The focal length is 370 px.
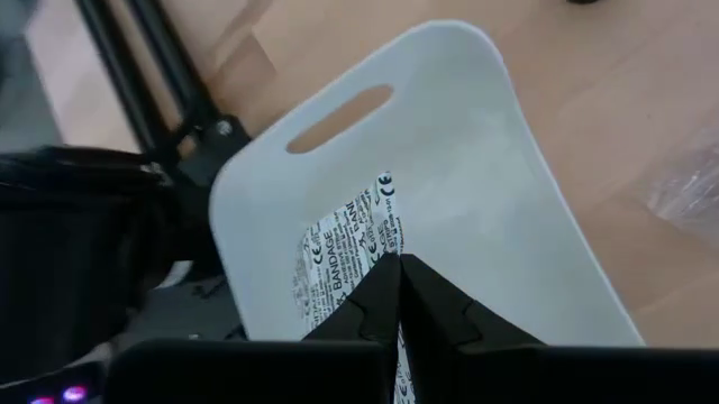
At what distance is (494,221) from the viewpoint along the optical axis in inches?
7.45

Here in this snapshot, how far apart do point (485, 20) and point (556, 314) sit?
0.157 metres

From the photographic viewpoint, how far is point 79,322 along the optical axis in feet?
0.433

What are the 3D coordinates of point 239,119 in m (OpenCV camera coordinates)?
(-0.092, -0.064, 0.271)

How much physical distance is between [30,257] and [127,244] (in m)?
0.038

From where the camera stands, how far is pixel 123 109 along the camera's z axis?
0.292 metres

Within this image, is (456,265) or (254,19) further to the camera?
(254,19)

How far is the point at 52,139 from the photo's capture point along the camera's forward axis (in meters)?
0.381

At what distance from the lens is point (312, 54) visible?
24.4 cm

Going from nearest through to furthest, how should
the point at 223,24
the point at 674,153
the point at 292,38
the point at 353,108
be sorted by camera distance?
1. the point at 674,153
2. the point at 353,108
3. the point at 292,38
4. the point at 223,24

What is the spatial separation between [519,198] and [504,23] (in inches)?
3.68

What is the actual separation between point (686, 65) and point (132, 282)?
0.275 m

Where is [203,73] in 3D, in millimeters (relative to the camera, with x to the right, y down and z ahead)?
(-127, -106, 289)

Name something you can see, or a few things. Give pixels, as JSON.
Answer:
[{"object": "printed blister packet", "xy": [338, 253]}]

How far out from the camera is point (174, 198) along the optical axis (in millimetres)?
199

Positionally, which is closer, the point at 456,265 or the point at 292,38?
the point at 456,265

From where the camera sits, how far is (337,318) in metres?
0.066

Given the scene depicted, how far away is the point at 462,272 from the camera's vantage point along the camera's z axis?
196 mm
